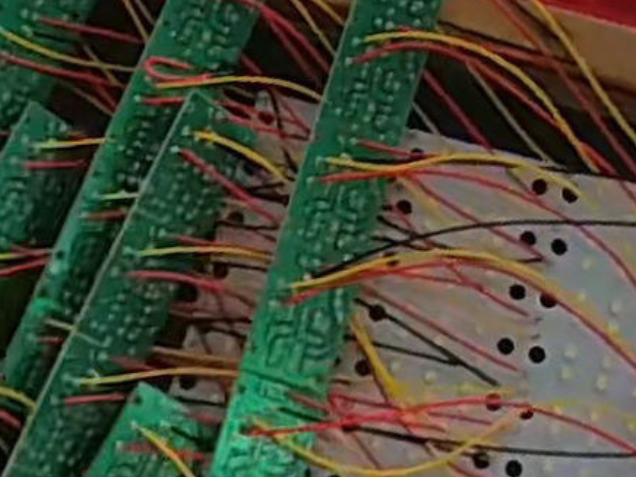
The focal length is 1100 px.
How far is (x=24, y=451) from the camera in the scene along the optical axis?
0.274m

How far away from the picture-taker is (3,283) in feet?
0.992

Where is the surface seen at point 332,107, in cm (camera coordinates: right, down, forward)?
(0.4, -3.6, 29.8)

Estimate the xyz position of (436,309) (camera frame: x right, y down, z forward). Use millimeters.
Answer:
(33, 20, 308)

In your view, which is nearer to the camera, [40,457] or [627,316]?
[40,457]

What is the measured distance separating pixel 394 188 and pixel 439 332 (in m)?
0.044

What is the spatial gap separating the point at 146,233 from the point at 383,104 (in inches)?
2.94

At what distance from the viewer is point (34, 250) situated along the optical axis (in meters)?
0.300

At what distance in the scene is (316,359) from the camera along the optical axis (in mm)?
295

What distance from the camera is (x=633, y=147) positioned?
0.306m

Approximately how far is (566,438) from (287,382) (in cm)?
7.8

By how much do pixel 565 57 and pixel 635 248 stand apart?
5.7 centimetres

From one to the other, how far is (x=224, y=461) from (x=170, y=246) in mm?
58

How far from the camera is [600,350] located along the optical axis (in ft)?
1.001

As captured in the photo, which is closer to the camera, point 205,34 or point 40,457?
point 40,457

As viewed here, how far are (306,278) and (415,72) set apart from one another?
6.6 centimetres

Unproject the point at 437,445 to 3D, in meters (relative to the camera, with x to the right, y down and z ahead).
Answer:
(0.032, 0.055, 0.297)

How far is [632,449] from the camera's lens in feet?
0.981

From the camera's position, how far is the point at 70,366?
27.9 centimetres

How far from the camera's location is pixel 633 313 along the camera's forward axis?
308mm
